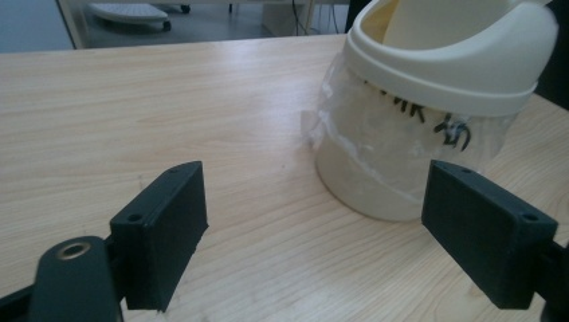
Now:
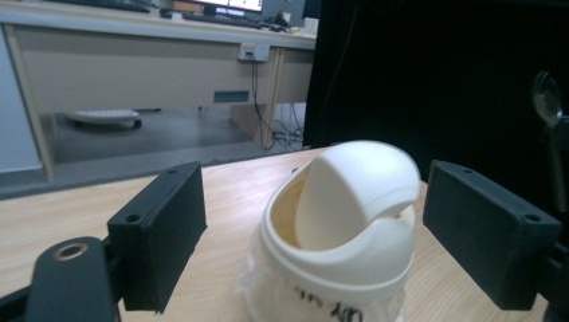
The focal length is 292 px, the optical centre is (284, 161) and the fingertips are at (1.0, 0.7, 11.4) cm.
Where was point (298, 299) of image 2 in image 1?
[396, 114]
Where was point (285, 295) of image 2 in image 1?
[378, 114]
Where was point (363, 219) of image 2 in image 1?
[503, 2]
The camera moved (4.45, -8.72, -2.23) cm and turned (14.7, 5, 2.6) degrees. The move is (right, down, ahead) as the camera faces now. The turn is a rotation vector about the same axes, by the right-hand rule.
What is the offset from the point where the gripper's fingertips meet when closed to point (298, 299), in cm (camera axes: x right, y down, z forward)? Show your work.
In image 1: (396, 114)
Lens distortion: small
Without the rotation = (396, 114) rotated by (-14.7, -5, -2.6) degrees = (366, 185)
Shift in y = 185 - 299 = -114 px
Pixels from centre = 185 - 161 = 24 px
Depth = (focal length × move down - pixels from centre × move ahead) / shift = (292 × (-8.72) - 24 × (-2.23)) / (-114) = (-2546.24 - (-53.52)) / (-114) = -2492.72 / (-114) = 21.9 cm
Right of the camera ≈ 1.0 cm
Down from the camera ≈ 10.5 cm
From the fingertips = (right, down, depth) - fingertips = (1.0, 10.5, 21.9) - (1.0, 0.7, 11.4) = (0.0, 9.8, 10.5) cm
If I closed now, would that point be between the fingertips? no
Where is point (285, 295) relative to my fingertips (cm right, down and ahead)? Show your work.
In image 1: (378, 114)
Lens distortion: small
Without the rotation = (378, 114) rotated by (-14.7, -5, -2.6) degrees = (349, 186)
Shift in y = 186 - 295 = -109 px
Pixels from centre = 186 - 161 = 25 px
Depth = (focal length × move down - pixels from centre × move ahead) / shift = (292 × (-8.72) - 25 × (-2.23)) / (-109) = (-2546.24 - (-55.75)) / (-109) = -2490.49 / (-109) = 22.8 cm
Right of the camera ≈ 0.0 cm
Down from the camera ≈ 10.6 cm
From the fingertips = (right, down, depth) - fingertips = (0.0, 10.6, 22.8) - (1.0, 0.7, 11.4) = (-1.0, 9.9, 11.4) cm
If I closed now, would that point be between the fingertips? no
